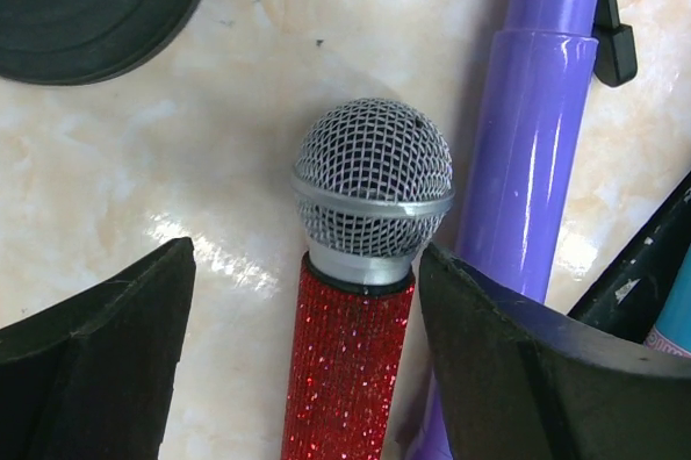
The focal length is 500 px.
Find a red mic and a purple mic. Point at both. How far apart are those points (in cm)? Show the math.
Red mic: pixel (357, 295), depth ≈ 15.2 cm
Purple mic: pixel (526, 144), depth ≈ 15.7 cm
Offset across the image ≈ 7.1 cm
Depth offset = 15.7 - 15.2 = 0.5 cm
Total distance = √(offset across the image² + depth offset²) = √(7.1² + 0.5²) = 7.1 cm
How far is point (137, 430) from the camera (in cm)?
10.2
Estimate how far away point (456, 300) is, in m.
0.11
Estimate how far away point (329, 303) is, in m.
0.16
